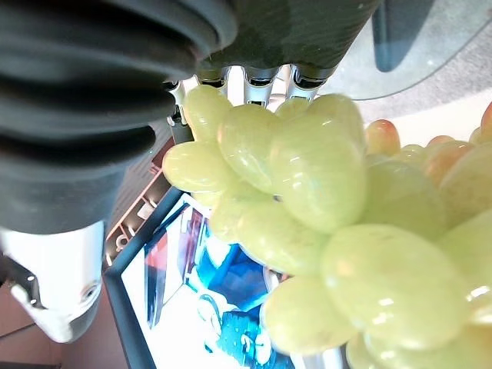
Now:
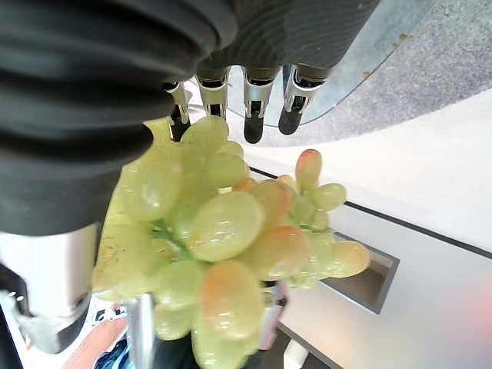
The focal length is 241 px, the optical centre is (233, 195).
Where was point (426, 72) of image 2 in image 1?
out of view
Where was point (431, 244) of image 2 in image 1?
out of view
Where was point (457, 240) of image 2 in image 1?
out of view
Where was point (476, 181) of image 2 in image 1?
out of view
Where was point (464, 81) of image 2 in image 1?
out of view
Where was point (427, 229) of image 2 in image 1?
out of view
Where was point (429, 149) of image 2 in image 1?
out of view
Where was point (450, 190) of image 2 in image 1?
out of view
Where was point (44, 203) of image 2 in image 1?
on the gripper
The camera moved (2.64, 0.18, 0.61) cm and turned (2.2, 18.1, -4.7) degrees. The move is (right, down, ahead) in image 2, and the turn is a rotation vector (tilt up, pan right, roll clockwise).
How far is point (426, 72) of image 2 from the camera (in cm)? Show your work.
Same point in image 1: out of view, so can't triangulate
Estimated depth ≈ 73.5 cm
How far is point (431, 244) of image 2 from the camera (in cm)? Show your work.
Same point in image 1: out of view, so can't triangulate
Estimated depth ≈ 123.0 cm
